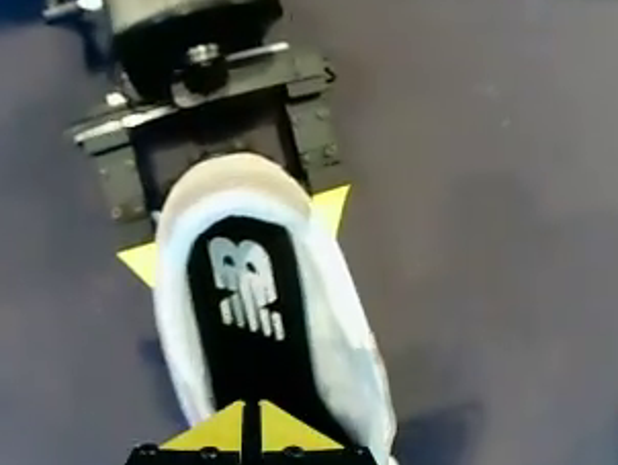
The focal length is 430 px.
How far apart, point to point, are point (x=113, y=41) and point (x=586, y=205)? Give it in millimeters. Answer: Straight line: 345 millimeters.
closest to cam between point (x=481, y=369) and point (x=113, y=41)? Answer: The nearer one is point (x=113, y=41).
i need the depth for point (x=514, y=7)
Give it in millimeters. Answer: Roughly 290 millimeters.
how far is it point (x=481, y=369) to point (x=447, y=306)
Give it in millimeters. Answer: About 60 millimeters apart.
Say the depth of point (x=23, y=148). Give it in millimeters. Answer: About 234 millimeters.
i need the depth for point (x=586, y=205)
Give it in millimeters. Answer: Roughly 301 millimeters.
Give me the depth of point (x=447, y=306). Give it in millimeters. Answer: That's 280 millimeters.
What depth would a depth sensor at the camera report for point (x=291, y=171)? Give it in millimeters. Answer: Roughly 256 millimeters.
